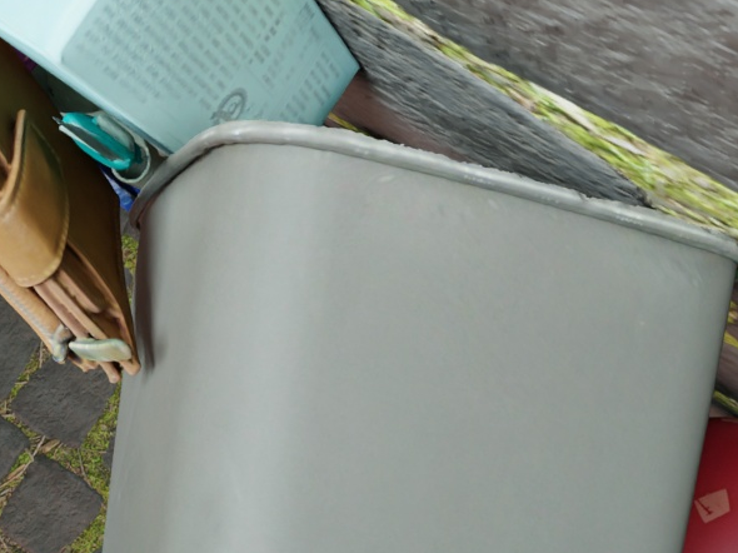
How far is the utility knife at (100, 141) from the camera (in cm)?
36.1
